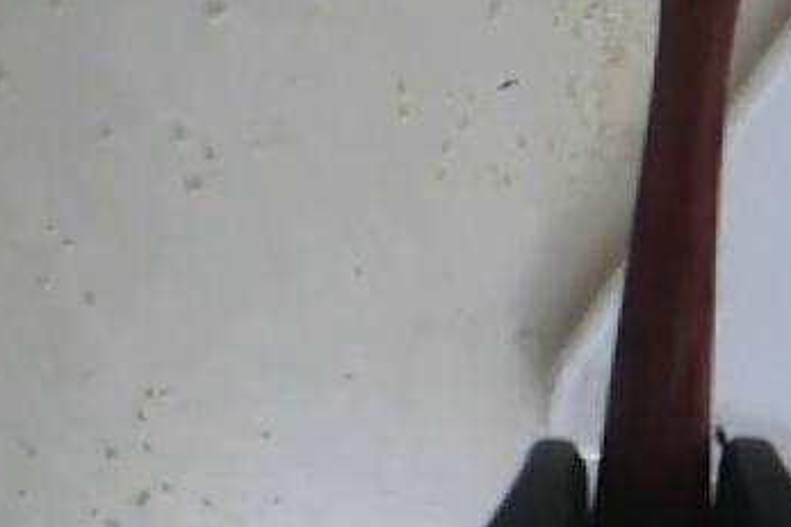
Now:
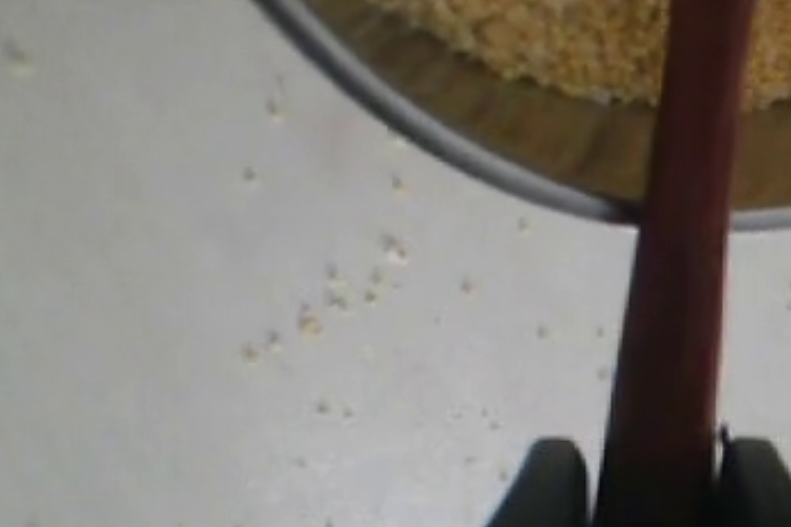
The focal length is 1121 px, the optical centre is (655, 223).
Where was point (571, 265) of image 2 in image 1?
[129, 55]
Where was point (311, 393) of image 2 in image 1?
out of view
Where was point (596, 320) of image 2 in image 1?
[174, 121]
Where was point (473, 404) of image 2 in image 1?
[40, 217]
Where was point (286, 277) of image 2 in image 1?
out of view
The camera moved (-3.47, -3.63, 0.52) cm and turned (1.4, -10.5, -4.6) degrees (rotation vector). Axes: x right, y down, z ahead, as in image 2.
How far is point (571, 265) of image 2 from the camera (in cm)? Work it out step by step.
In image 1: (129, 55)
Lens distortion: small
With the camera's turn undone = (129, 55) rotated by (-1.4, 10.5, 4.6) degrees = (376, 62)
Shift in y = 62 - 265 = -203 px
Pixels from centre = 62 - 223 = -161 px
Depth = (focal length * move down - pixels from centre * move ahead) / shift = (1121 * (-3.63) - (-161) * 0.52) / (-203) = (-4069.23 - (-83.72)) / (-203) = -3985.51 / (-203) = 19.6 cm
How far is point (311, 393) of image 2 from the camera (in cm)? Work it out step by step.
In image 1: out of view, so can't triangulate
Estimated depth ≈ 18.8 cm
